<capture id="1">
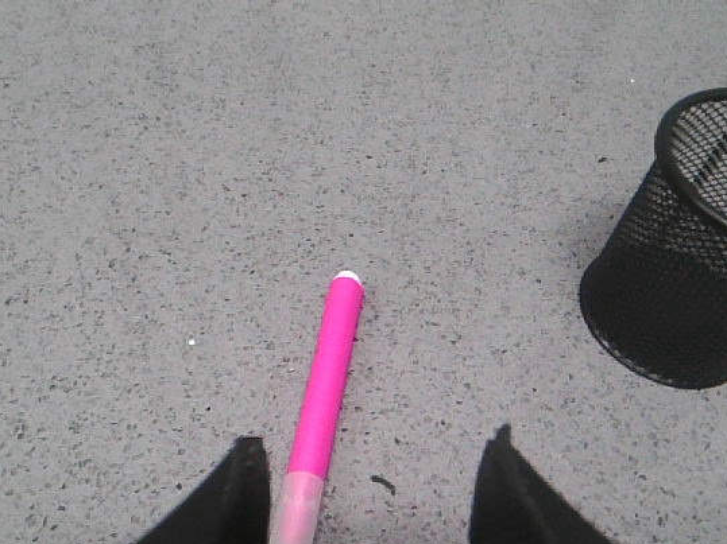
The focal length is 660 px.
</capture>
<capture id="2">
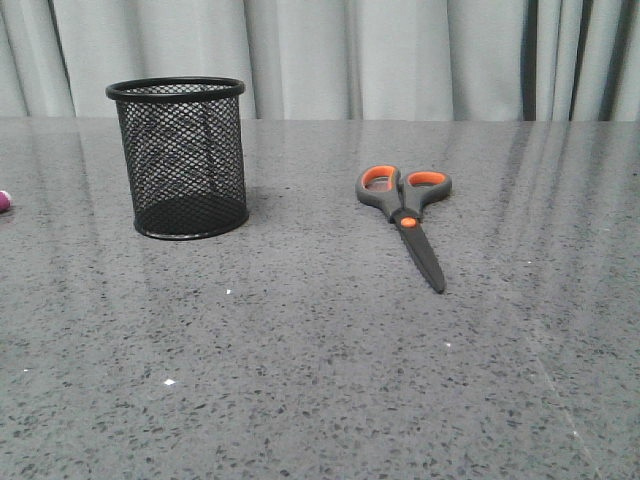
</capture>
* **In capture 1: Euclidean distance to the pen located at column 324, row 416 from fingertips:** 14.2 centimetres
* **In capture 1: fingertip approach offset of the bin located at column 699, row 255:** 13.4 centimetres
